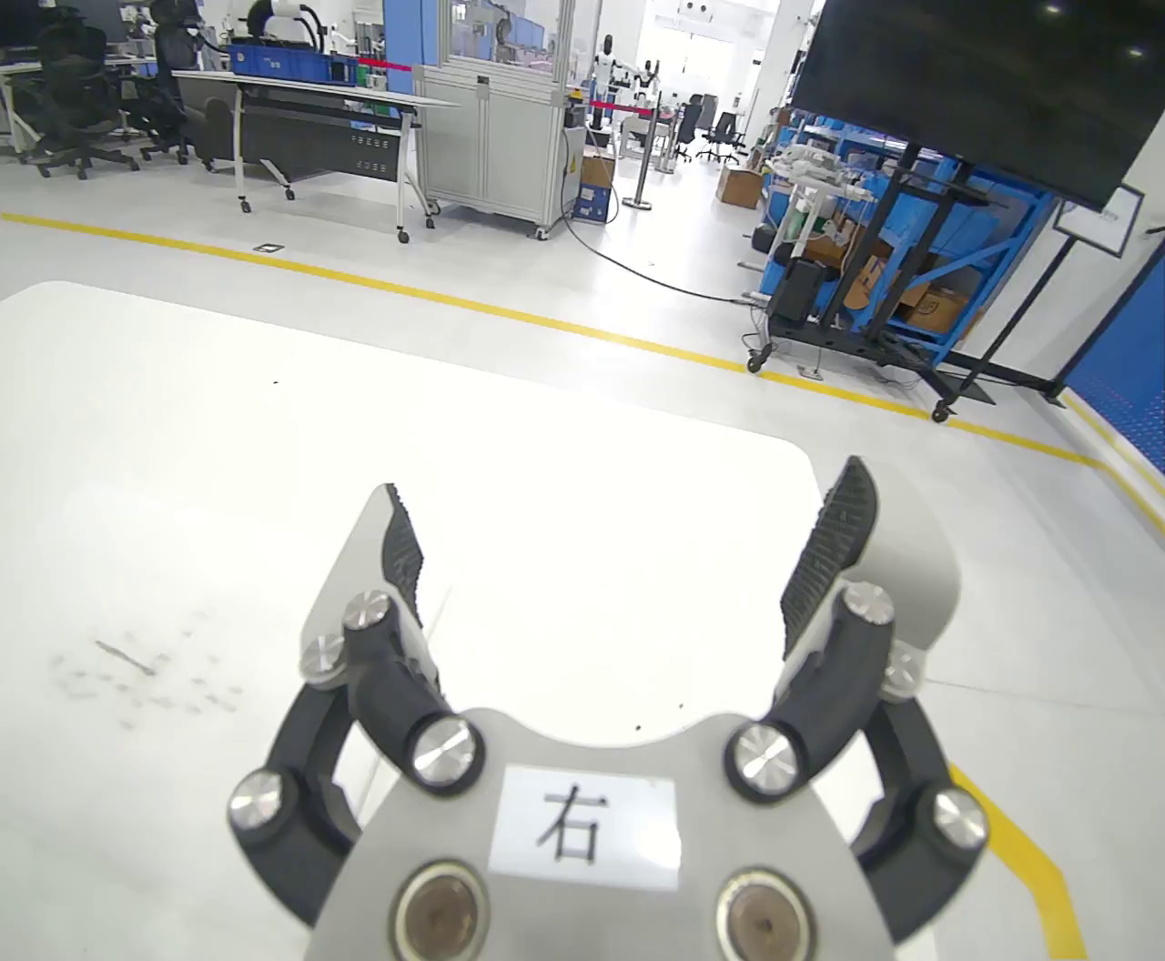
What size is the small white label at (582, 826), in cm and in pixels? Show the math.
Real size ≈ 2.2 cm
Edges: (496, 819), (679, 836)
Apparent size = √((679 - 496)² + (836 - 819)²) = 184 px
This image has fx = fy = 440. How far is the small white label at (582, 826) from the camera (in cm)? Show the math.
Depth = focal length · real size / apparent size = 440 · 2.2 / 184 = 5.3 cm
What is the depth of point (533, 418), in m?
0.463
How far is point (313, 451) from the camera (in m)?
0.397
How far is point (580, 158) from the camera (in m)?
3.310
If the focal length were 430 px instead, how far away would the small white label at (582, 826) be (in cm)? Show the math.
Depth = focal length · real size / apparent size = 430 · 2.2 / 184 = 5.1 cm
